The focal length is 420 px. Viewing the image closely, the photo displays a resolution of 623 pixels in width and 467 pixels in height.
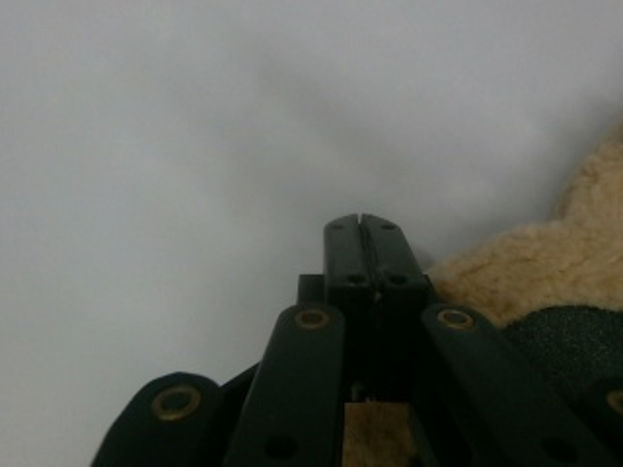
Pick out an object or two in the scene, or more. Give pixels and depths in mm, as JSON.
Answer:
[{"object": "tan fleece", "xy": [577, 253], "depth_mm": 104}]

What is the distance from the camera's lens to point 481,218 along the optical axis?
13.2 cm

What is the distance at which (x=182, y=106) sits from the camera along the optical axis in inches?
5.47

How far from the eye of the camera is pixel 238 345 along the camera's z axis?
0.120m

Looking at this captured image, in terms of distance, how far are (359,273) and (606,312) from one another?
2.66 inches

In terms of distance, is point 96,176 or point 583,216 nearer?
point 583,216

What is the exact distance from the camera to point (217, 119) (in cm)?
13.8

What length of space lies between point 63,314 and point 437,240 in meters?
0.112

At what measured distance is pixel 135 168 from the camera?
133 mm

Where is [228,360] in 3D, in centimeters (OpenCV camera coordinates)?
(-2.3, 3.6, 11.9)

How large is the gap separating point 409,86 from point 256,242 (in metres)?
0.074

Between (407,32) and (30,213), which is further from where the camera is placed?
(407,32)

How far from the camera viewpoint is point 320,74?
14.3 centimetres

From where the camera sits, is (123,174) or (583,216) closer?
(583,216)

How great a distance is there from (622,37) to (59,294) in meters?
0.207

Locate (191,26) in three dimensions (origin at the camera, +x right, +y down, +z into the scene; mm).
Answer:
(-42, -72, 147)

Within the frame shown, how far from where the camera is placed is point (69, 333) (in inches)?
4.74

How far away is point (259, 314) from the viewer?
0.123 meters
